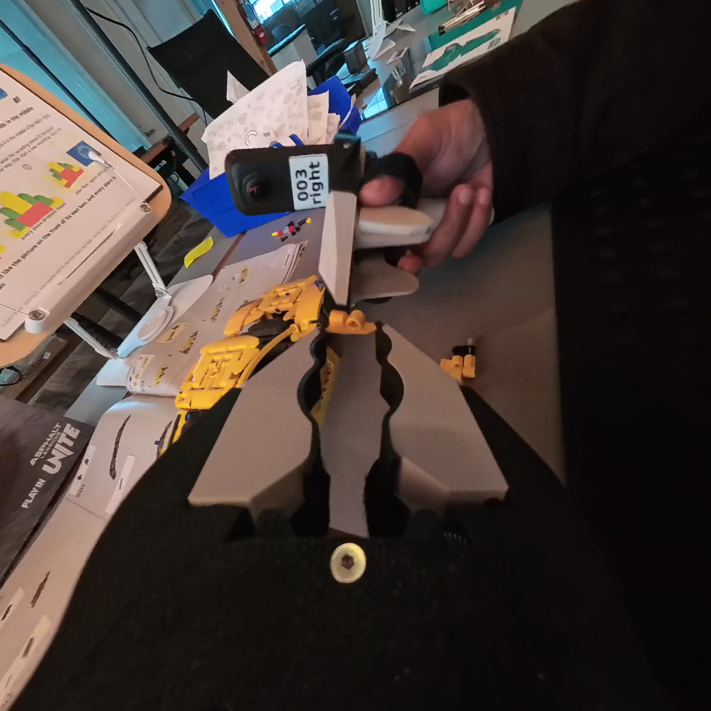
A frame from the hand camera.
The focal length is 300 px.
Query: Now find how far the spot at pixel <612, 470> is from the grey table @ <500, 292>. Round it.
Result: 14cm
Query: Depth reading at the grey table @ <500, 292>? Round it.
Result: 23cm
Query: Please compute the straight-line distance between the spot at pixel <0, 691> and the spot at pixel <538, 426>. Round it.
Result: 43cm
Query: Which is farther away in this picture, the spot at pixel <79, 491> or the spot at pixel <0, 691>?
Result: The spot at pixel <79, 491>
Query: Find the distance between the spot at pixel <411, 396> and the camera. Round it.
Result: 9cm
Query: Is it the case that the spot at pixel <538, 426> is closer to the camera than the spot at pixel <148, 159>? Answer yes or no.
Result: Yes
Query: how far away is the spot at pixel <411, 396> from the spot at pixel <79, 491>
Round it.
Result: 42cm
